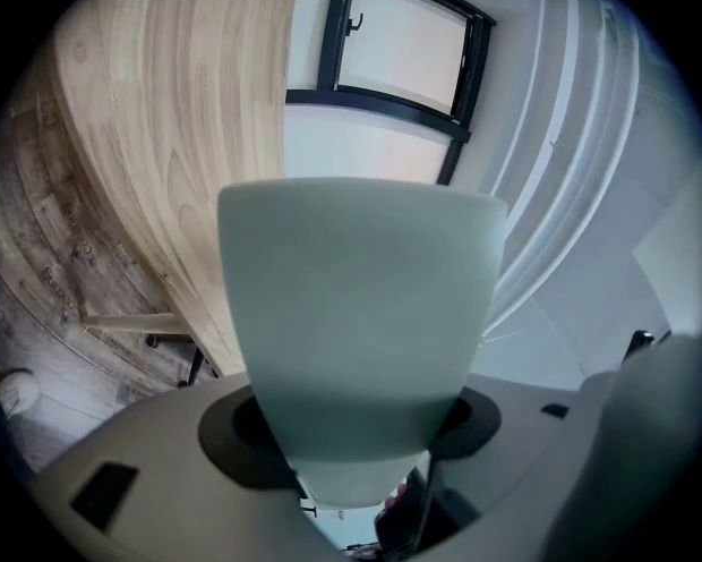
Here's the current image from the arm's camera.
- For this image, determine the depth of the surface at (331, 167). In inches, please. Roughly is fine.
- 35in.
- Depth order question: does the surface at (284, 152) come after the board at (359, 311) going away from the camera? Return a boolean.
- True
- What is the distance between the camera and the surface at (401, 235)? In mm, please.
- 41mm.
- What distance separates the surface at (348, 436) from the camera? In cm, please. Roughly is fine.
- 6cm.
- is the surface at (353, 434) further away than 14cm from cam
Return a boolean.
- False
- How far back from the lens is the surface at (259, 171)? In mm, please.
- 355mm.
